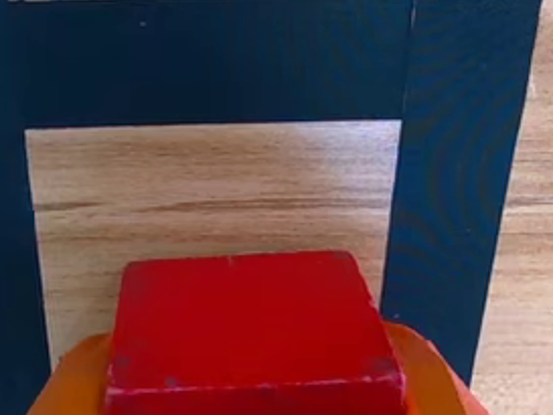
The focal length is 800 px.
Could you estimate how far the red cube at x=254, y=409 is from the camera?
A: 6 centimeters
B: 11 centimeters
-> B
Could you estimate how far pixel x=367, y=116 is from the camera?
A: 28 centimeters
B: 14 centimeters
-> B
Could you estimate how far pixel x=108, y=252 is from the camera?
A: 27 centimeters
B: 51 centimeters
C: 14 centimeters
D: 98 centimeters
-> C
